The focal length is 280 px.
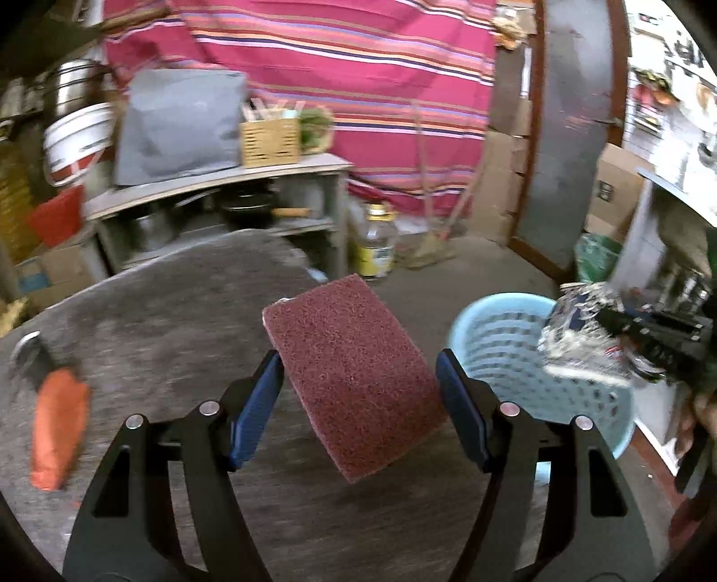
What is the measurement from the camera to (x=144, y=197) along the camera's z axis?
21.15 inches

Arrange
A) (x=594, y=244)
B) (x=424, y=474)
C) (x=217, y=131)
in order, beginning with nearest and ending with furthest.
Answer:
(x=424, y=474)
(x=217, y=131)
(x=594, y=244)

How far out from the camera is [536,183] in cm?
126.0

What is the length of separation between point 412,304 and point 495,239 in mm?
925

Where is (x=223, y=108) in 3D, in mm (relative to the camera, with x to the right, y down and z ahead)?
(-368, -484, 575)

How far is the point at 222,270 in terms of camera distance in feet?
1.149

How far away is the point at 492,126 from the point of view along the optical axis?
4.271ft

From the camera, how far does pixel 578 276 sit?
0.829m

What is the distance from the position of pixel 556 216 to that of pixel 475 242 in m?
0.545

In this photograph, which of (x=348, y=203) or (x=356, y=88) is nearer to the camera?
(x=356, y=88)

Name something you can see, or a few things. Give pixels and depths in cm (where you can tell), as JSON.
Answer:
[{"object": "metal clip", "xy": [27, 349]}, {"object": "grey mat-covered table", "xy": [170, 323], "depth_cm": 26.6}, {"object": "orange packet", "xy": [58, 425]}, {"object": "basket", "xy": [507, 340], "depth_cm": 35.3}]

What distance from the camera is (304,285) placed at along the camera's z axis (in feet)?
1.073

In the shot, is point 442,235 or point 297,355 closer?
point 297,355

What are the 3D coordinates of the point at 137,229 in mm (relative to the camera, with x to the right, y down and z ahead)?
(-687, -175, 648)

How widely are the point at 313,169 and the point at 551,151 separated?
1.309 metres

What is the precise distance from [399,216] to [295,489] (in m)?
1.354

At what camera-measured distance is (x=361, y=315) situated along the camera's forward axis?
11.7 centimetres

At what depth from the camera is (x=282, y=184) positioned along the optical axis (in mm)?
848
